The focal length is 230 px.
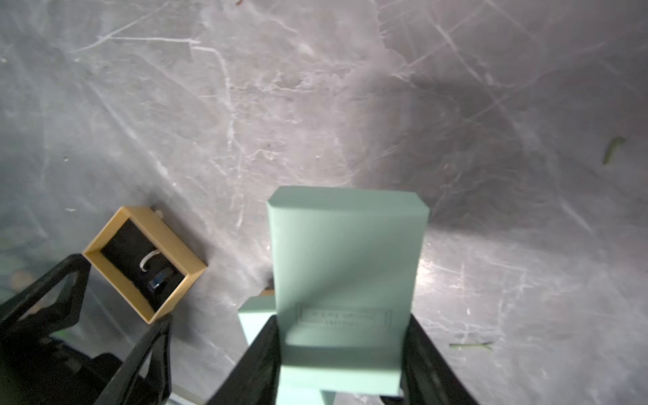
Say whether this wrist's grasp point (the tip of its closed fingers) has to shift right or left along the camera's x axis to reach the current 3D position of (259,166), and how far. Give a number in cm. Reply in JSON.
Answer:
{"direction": "left", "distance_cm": 5.4}

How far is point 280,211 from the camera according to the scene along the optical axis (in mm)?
71

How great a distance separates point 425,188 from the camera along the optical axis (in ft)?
0.441

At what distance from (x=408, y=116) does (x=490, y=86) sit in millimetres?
40

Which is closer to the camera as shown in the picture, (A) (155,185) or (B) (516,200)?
(B) (516,200)

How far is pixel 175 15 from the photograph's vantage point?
157 millimetres

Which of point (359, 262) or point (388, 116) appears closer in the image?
point (359, 262)

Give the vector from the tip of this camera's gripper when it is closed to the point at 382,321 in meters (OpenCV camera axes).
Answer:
(0.017, -0.009, -0.013)

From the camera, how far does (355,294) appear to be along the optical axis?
0.078 meters

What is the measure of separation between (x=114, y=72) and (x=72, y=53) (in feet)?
0.162

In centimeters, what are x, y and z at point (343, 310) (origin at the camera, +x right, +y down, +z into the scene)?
(0.3, 3.7, 8.1)

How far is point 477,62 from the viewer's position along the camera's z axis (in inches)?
4.52

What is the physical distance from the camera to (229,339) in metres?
0.214

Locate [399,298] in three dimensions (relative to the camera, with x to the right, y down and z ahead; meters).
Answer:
(0.022, 0.032, 0.078)

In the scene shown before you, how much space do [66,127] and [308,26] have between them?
0.836 ft

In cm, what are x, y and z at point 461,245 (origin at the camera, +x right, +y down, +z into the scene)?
(7.5, 2.6, 13.5)

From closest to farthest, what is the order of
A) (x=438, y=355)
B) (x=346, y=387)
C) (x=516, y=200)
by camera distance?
(x=438, y=355), (x=346, y=387), (x=516, y=200)

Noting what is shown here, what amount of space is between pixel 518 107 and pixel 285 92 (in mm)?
129

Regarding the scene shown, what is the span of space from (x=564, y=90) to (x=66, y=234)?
0.442 metres

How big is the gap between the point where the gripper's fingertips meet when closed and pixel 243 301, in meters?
0.134

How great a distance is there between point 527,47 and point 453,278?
0.119m

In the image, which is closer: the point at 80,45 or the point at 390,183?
the point at 390,183

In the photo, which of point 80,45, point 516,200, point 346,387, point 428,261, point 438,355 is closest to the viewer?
point 438,355

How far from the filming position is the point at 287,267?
0.252 feet

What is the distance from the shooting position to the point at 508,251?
0.129 m

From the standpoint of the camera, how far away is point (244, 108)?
0.157 metres

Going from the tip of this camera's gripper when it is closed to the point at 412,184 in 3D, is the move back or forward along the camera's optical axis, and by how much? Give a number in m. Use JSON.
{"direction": "forward", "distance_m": 0.041}
